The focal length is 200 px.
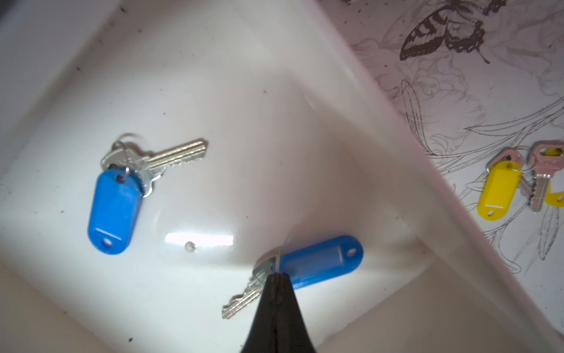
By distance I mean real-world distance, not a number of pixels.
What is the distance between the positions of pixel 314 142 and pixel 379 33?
12.2 cm

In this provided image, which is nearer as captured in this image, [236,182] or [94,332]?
[236,182]

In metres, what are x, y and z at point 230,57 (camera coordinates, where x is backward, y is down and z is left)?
(-0.088, -0.048, 0.021)

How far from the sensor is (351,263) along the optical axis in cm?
10.5

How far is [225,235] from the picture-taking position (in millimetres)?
107

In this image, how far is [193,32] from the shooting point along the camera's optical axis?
0.086 meters

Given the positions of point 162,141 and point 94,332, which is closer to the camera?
point 162,141

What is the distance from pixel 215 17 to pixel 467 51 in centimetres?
18.8

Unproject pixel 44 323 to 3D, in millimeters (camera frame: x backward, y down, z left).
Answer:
(-115, 81, 135)

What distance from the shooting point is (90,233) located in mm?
106

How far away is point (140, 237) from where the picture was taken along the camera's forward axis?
0.110 metres

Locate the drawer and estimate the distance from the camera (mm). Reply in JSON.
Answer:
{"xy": [213, 91], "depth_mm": 92}

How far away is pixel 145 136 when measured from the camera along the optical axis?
9.7 centimetres

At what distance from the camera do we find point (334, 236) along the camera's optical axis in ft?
0.349

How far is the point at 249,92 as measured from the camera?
0.091 metres

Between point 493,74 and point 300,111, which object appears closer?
point 300,111

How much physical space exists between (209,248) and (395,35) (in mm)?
195

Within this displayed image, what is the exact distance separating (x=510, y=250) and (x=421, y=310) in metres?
0.157
